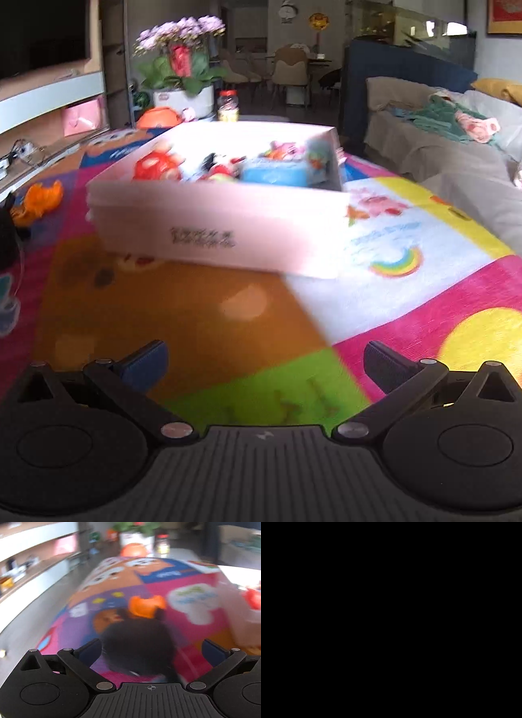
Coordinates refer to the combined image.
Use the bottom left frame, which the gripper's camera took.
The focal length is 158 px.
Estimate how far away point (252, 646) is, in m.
0.211
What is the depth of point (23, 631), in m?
0.961
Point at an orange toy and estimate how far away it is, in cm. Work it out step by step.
Position in the image: (147, 604)
Edge pixels: (128, 607), (166, 606)
Apparent span = √((166 − 128)² + (607 − 606)²) = 38 px
True span ≈ 6.7 cm
Distance = focal length × true span / apparent span = 158 × 6.7 / 38 = 27.9 cm
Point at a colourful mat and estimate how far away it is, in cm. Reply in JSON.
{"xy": [192, 580], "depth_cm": 41.0}
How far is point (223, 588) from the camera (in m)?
0.309
